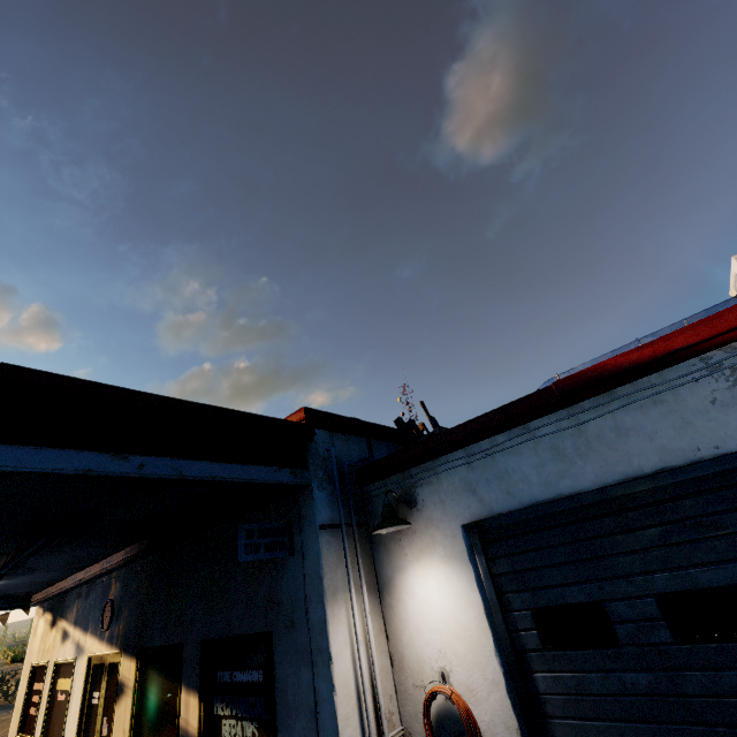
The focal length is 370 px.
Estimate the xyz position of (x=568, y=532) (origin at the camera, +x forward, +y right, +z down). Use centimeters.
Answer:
(362, 196, 161)

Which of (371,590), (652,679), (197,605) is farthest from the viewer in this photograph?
(197,605)

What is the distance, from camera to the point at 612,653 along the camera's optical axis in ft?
10.4

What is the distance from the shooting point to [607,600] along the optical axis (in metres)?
3.29

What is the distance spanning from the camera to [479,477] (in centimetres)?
418

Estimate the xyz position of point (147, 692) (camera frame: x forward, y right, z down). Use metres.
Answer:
(6.07, -3.64, 5.34)

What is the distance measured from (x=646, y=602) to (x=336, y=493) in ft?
10.6

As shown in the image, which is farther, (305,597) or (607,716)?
(305,597)

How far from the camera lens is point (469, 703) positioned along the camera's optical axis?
144 inches

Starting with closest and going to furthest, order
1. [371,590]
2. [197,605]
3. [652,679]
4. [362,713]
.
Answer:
1. [652,679]
2. [362,713]
3. [371,590]
4. [197,605]

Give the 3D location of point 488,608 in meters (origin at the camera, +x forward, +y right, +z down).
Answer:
(3.82, 1.25, 2.49)

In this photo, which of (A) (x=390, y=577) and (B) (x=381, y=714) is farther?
(A) (x=390, y=577)

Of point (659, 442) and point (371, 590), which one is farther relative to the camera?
point (371, 590)

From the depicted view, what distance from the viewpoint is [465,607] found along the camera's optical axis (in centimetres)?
391

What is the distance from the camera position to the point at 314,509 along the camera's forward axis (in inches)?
178

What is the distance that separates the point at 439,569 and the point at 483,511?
2.84 ft

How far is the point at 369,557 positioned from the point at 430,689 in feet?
4.74

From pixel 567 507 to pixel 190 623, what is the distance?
18.8ft

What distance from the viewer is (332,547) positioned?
4.45m

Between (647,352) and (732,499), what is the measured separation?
4.28 feet

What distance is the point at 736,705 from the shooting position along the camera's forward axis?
2.66 m

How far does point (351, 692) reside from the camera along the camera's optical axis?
380 centimetres

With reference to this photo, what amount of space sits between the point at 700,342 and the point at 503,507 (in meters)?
2.33
